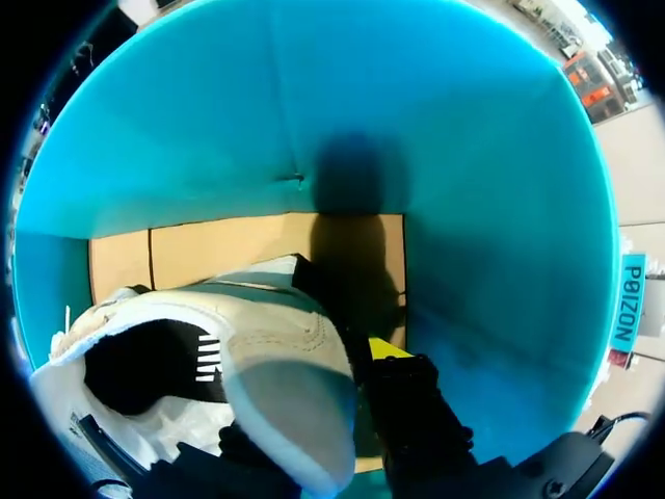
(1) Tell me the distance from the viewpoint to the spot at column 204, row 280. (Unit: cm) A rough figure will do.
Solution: 14 centimeters
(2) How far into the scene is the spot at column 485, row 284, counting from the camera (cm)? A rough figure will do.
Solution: 7 centimeters
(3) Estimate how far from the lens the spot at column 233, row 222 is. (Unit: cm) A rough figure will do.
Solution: 14 centimeters
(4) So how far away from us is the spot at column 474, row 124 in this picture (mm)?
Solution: 51 millimeters
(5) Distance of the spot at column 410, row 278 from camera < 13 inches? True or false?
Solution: true
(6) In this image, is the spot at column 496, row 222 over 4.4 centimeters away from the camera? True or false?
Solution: true
